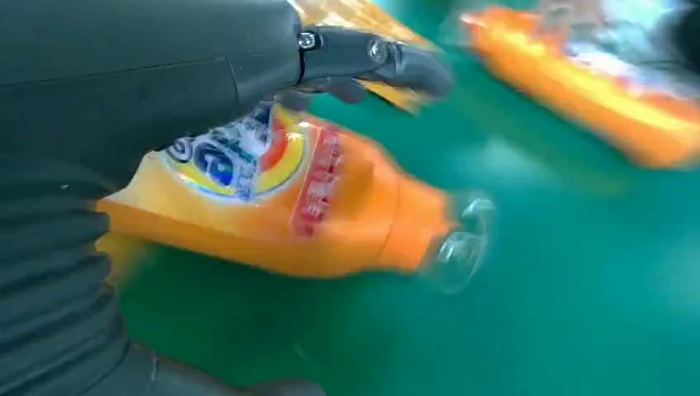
Give the depth of the spot at <510, 256> relative to the camera. Use inches. -> 10.4 inches.
Is the separation between the spot at <569, 356> and the camera under 17 inches? (yes/no) -> Yes.
Which is farther out, the spot at <373, 120> or the spot at <483, 260>? -> The spot at <373, 120>.
Give me the depth of the spot at <612, 270>. Use inches. -> 10.8 inches.
